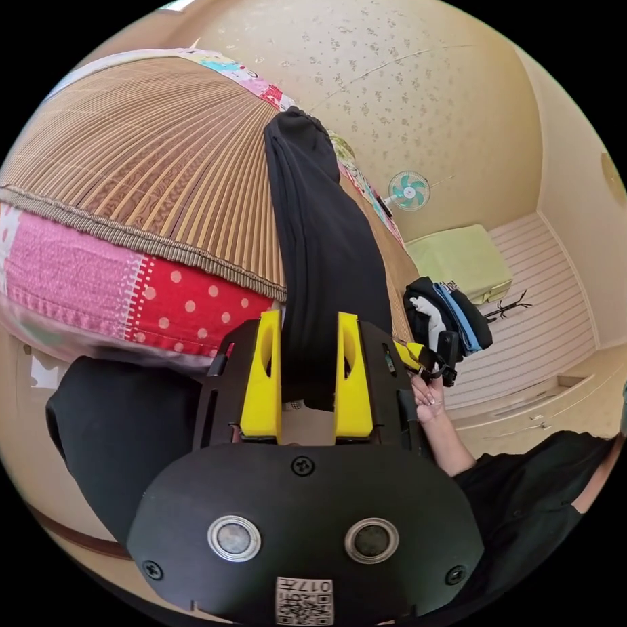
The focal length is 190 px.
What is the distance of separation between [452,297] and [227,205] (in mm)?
807

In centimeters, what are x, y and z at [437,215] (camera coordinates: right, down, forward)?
(139.6, -110.5, 173.5)

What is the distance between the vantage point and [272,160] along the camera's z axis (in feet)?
0.809

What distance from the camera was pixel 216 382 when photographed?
7.4 centimetres

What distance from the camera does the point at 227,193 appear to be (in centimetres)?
15.9

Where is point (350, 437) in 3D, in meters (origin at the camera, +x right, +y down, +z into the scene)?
(0.013, 0.044, 0.059)

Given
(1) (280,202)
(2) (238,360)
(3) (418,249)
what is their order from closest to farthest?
(2) (238,360)
(1) (280,202)
(3) (418,249)

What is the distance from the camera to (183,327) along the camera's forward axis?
0.371ft

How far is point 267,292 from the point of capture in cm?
15.9

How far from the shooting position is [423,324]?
23.56 inches

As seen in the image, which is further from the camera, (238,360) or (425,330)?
(425,330)

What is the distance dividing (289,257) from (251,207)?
0.236 ft

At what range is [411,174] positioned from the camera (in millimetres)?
1208

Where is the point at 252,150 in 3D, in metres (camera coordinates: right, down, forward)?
(-0.098, -0.265, 0.235)

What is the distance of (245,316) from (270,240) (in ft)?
0.292

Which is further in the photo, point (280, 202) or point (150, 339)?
point (280, 202)

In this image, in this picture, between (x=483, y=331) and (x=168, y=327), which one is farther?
(x=483, y=331)

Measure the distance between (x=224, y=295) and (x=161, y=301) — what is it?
45mm

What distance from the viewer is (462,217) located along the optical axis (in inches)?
67.03

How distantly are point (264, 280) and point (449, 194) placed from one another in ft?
7.534

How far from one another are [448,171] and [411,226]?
2.539ft

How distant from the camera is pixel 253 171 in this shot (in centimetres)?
21.3

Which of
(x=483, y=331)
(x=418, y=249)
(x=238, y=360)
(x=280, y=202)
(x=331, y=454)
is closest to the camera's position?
(x=331, y=454)
